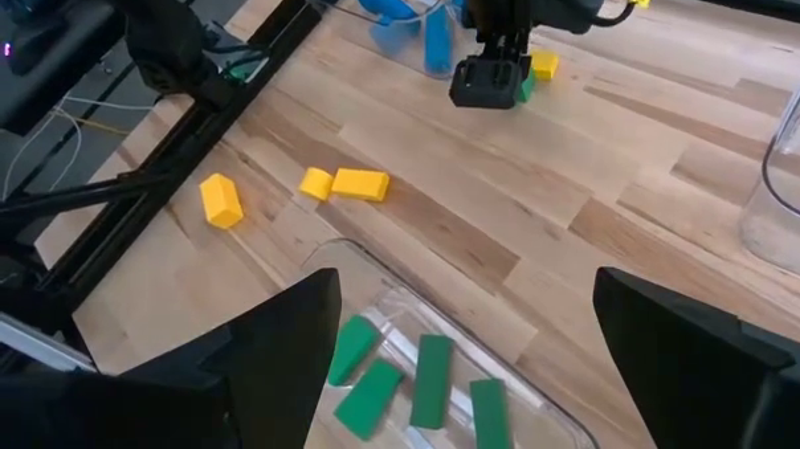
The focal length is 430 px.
Scanning the photo from the right edge inward, does the green bar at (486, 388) show up earlier than the green block at (363, 407)?
Answer: Yes.
On which side of the green block at (363, 407), left or right as the camera sees it, should a brace go so it doesn't tip when the gripper pushes it sideways?
Answer: Left.
